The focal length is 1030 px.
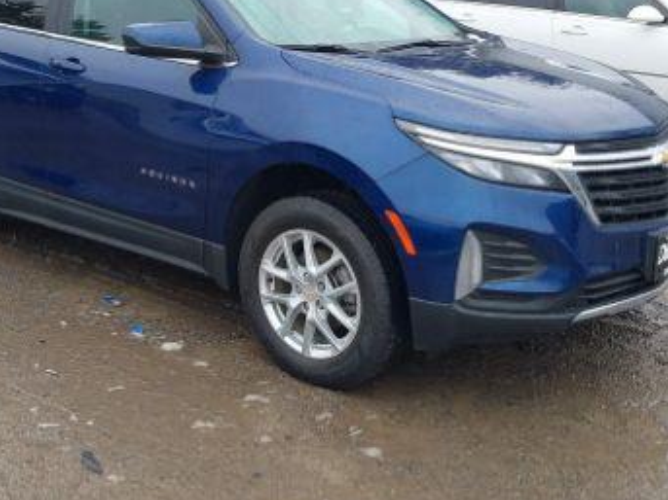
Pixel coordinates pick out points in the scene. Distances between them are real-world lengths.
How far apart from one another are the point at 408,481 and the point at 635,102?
70.0 inches

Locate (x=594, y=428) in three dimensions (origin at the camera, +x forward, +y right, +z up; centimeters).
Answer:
(381, 94, -64)

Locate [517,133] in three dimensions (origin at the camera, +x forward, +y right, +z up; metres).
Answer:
(3.57, 0.63, 0.41)

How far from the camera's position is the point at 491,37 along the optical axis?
5.00 m

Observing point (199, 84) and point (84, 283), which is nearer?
point (199, 84)

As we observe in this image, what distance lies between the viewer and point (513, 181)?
11.5 feet

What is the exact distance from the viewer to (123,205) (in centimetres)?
448

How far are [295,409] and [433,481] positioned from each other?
2.11 feet

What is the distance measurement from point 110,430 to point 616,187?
200 centimetres

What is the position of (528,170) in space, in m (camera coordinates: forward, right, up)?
(3.53, 0.66, 0.27)

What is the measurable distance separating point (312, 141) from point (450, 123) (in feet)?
1.69

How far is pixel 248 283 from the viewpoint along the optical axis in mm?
4108

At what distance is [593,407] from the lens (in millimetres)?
3972

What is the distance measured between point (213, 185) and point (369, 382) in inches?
38.8

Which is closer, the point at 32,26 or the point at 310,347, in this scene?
the point at 310,347

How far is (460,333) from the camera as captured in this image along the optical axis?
3.60m

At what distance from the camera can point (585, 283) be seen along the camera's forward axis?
11.9 feet

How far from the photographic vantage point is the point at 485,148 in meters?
3.53

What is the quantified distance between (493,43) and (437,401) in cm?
182

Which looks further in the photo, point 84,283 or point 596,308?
point 84,283

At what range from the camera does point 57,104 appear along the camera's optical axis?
4.63 m
